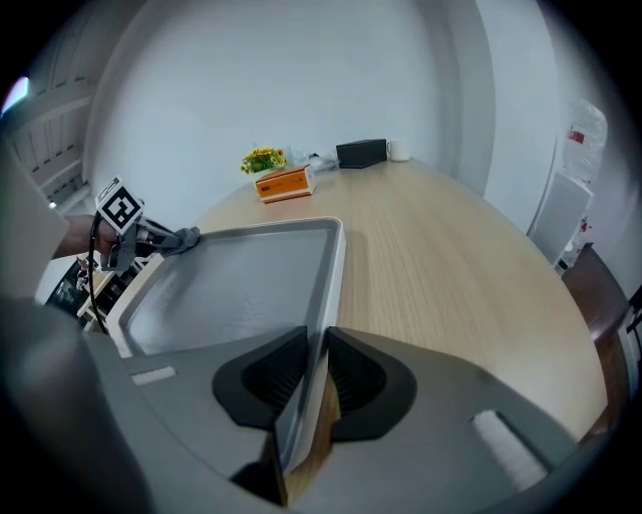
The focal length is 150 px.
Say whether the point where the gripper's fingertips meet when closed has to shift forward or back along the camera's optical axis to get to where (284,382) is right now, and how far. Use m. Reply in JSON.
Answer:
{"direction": "back", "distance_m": 0.032}

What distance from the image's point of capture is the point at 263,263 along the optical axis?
179mm

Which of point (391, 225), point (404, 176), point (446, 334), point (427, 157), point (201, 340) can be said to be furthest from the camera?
point (427, 157)

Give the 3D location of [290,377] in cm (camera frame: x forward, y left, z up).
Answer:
(7.9, 2.0, -7.8)

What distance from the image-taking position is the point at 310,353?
0.331ft

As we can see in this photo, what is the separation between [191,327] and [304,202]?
34.0cm

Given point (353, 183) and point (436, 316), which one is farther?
point (353, 183)

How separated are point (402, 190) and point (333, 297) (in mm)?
316

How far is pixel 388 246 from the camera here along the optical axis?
187mm

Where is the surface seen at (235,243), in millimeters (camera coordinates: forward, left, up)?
(247, 153, 21)

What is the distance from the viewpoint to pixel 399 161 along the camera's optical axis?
0.557 meters

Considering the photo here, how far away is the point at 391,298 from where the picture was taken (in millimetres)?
134

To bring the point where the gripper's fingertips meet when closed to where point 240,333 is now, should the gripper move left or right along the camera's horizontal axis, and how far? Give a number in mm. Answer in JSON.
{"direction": "left", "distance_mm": 73}

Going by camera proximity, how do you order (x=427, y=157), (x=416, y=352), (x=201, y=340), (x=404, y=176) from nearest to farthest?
(x=416, y=352)
(x=201, y=340)
(x=404, y=176)
(x=427, y=157)

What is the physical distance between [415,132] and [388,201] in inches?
26.80

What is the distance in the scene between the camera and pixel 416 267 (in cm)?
15.1

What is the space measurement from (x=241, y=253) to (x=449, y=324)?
0.254 m

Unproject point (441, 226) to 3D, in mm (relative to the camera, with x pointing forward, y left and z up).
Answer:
(189, -179, 43)

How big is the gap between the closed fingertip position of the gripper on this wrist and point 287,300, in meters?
0.045

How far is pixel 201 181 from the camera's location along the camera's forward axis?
84.0 centimetres

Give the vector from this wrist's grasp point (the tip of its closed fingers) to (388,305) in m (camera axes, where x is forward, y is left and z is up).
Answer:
(0.023, -0.069, 0.006)

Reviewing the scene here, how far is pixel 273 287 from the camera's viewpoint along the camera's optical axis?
15.3cm

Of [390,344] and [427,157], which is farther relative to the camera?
[427,157]

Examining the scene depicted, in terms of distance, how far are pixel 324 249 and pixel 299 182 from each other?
0.929 feet

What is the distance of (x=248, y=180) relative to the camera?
84.0 cm

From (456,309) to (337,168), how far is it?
26.20 inches

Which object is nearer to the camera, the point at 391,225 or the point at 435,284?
the point at 435,284
